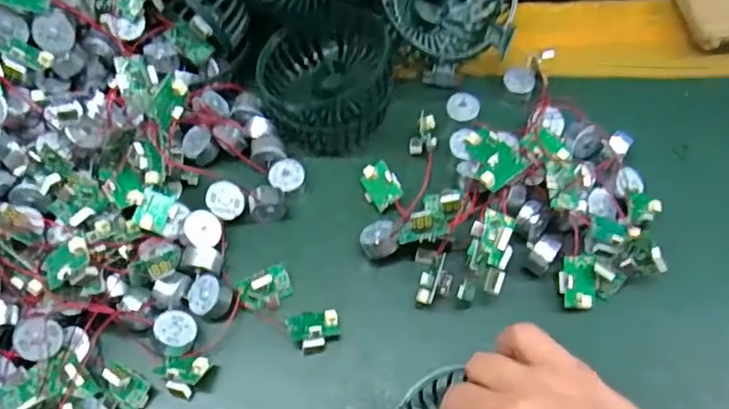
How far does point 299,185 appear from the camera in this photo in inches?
15.53

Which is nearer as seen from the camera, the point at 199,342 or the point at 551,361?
the point at 551,361

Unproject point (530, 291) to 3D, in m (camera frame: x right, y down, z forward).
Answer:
(0.104, 0.055, 0.364)

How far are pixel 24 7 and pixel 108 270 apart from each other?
0.560 ft

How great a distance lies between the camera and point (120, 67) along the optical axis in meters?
0.40

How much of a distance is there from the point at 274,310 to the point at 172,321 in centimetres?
5.8

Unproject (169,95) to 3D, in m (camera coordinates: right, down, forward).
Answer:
(-0.116, -0.065, 0.363)

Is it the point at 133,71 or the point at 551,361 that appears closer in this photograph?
the point at 551,361

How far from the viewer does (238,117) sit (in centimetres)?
42.1

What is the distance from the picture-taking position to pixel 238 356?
0.35 metres

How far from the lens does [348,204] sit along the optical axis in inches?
15.68

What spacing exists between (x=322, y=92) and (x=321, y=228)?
0.10 metres

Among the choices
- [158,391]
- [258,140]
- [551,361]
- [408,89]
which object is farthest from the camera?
[408,89]

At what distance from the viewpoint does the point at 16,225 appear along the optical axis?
0.34 m

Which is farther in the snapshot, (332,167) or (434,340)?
(332,167)

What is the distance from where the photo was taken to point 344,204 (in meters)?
0.40

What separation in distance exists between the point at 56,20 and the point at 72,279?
6.69 inches

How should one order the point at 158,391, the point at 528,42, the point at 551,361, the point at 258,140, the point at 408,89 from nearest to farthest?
the point at 551,361 < the point at 158,391 < the point at 258,140 < the point at 408,89 < the point at 528,42

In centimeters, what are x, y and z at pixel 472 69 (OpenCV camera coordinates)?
(8.3, -10.2, 45.9)

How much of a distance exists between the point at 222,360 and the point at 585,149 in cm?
27.3

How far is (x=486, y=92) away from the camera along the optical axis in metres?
0.45

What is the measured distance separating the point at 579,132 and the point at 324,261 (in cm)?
19.2

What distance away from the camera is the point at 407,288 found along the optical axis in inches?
14.39
